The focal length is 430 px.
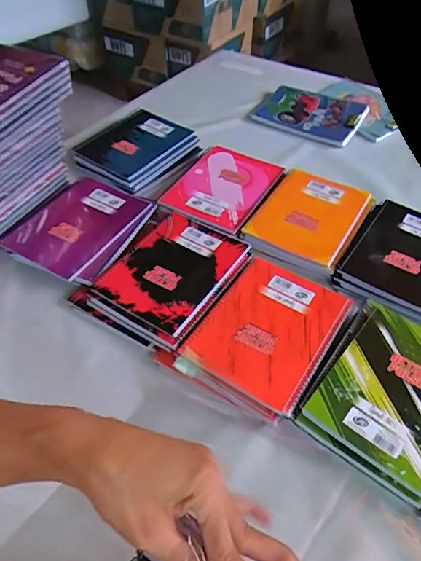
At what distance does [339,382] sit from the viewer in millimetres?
516

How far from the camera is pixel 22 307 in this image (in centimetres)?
64.2

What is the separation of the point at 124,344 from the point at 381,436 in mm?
332

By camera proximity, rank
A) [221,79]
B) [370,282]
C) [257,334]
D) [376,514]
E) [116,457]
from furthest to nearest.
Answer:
[221,79] > [370,282] > [257,334] > [376,514] > [116,457]

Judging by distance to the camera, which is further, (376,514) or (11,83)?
(11,83)

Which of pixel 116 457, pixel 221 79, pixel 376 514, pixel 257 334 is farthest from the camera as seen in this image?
pixel 221 79

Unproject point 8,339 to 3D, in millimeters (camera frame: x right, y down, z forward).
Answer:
(-287, 84, 614)

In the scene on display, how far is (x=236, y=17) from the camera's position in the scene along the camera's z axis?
2.426 m

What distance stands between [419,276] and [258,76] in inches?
30.41

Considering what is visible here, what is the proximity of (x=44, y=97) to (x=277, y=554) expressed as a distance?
664 mm

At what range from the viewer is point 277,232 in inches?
27.40

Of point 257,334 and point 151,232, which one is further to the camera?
point 151,232

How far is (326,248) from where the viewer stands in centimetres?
67.4

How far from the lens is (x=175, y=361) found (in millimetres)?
528

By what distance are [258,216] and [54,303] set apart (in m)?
0.348

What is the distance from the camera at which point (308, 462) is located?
48.3 cm

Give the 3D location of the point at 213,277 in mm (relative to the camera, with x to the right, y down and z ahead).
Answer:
(5, -4, 620)

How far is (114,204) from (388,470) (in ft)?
1.827

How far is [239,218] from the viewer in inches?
28.19

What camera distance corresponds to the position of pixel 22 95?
0.614 m

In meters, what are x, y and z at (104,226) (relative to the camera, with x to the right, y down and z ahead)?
(-0.181, -0.092, 0.740)

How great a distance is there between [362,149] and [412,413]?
60.5cm

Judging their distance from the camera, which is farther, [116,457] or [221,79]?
[221,79]
